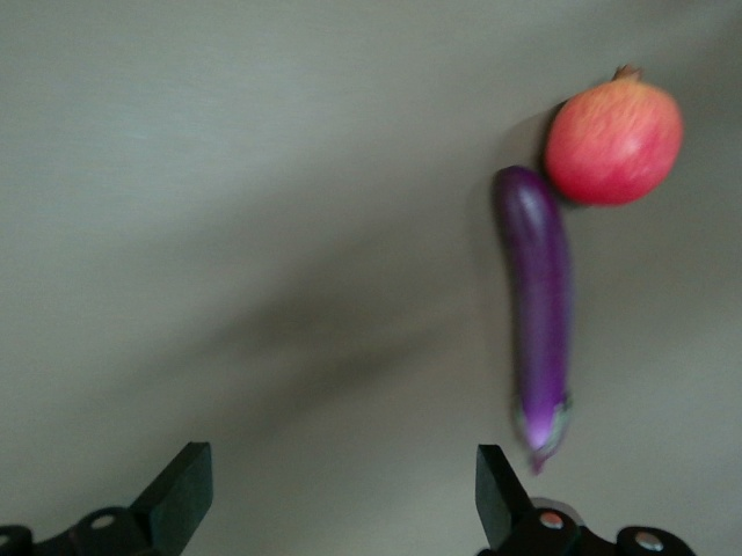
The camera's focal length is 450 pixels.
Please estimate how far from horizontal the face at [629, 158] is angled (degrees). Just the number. 21
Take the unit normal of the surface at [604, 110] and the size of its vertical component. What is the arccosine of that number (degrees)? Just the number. 51
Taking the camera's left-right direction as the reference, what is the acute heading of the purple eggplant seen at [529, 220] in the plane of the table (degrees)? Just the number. 79
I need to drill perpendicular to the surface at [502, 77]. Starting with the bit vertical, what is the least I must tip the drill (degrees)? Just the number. 0
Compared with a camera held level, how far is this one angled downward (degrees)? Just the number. 72
